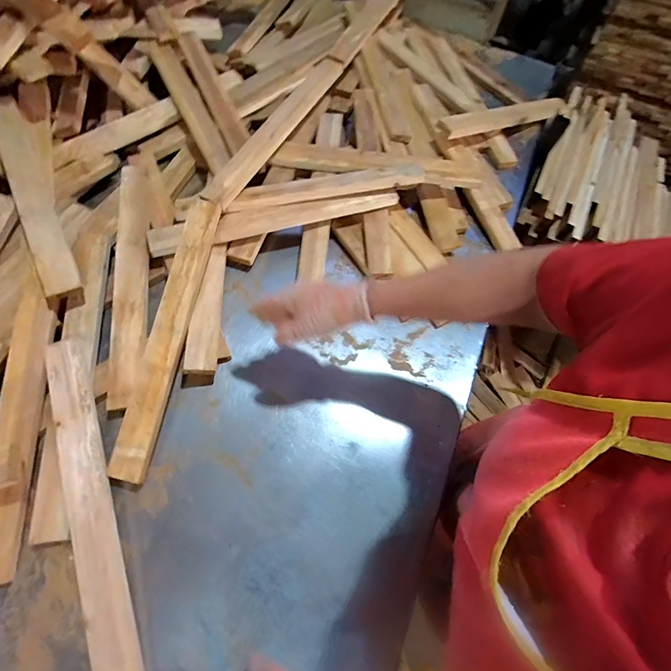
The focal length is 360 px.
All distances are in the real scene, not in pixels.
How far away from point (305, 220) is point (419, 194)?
300 mm

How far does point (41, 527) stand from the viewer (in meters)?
0.511

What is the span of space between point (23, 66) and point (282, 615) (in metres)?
1.052

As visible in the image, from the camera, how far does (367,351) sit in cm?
68.4

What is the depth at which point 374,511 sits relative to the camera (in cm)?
56.6

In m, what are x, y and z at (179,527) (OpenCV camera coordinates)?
(-0.231, 0.285, 0.541)

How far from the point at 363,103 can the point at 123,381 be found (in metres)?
0.816

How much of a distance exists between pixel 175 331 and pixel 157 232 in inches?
8.82

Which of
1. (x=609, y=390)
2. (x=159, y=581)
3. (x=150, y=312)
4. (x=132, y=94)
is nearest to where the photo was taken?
(x=609, y=390)

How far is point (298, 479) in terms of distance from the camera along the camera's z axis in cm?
57.6

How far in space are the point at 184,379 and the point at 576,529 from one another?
58.2 centimetres

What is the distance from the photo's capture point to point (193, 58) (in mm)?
919

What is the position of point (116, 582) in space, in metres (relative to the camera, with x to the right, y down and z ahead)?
(-0.295, 0.332, 0.489)

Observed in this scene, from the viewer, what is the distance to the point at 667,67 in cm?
155.9

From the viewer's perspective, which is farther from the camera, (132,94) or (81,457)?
(132,94)

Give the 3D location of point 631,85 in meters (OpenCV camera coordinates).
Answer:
(1.365, -1.151, 1.678)

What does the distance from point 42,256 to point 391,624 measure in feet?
2.545

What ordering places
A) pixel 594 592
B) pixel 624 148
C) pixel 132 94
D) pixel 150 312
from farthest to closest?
1. pixel 624 148
2. pixel 132 94
3. pixel 150 312
4. pixel 594 592

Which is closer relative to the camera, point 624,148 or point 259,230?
point 259,230

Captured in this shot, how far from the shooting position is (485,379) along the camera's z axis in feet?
4.824

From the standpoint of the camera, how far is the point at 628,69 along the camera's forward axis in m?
1.628

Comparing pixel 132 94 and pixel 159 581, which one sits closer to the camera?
pixel 159 581

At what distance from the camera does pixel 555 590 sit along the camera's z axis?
0.215m
